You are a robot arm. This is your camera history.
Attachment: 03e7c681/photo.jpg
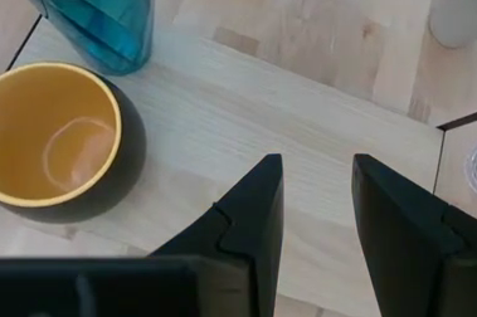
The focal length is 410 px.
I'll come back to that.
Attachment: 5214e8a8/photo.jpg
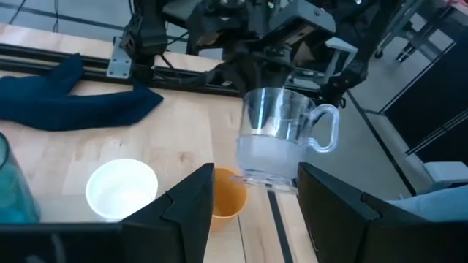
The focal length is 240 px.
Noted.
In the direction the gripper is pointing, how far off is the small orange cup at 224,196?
approx. 0.238 meters
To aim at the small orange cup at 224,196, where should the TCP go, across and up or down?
0.031 meters left, then 0.176 meters down
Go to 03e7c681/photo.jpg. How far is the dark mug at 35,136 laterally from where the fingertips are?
0.196 meters left
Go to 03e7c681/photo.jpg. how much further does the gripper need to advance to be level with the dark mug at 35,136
approx. 0.181 meters
